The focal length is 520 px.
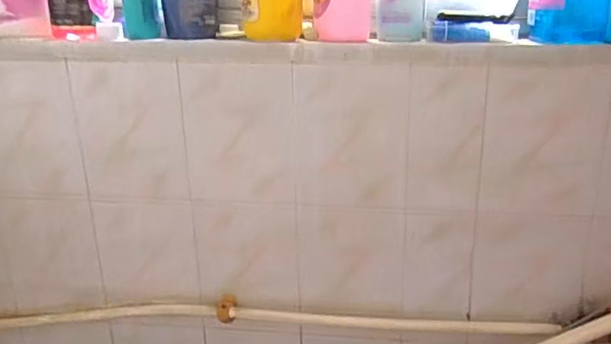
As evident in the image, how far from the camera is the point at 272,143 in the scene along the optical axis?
0.685 m

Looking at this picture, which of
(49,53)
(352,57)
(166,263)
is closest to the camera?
(352,57)

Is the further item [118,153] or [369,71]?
[118,153]

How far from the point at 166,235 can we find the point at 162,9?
0.317 metres

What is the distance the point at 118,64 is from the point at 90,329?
422mm

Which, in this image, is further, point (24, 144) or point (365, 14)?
point (24, 144)

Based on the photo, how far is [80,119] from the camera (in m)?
0.727

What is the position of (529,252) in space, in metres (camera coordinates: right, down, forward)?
(0.306, 0.110, 0.685)

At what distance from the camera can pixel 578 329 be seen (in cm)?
66.3

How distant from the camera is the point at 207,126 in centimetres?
69.2

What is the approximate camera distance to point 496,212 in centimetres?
66.6

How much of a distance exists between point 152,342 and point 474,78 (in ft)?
2.035

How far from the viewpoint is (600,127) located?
1.977 ft

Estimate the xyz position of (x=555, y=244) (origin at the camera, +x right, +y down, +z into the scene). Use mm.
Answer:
(339, 98, 676)

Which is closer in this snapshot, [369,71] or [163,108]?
[369,71]

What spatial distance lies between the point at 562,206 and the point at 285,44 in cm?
41.8

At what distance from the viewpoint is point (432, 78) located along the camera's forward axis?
0.614 meters

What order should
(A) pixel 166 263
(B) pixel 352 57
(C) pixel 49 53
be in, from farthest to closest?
1. (A) pixel 166 263
2. (C) pixel 49 53
3. (B) pixel 352 57

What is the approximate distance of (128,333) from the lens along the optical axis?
2.734 ft

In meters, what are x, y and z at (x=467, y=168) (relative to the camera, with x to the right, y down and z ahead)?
(0.210, -0.005, 0.650)

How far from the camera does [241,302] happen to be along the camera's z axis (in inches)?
30.44

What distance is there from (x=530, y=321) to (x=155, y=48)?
632 mm

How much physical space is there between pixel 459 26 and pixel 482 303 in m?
0.380
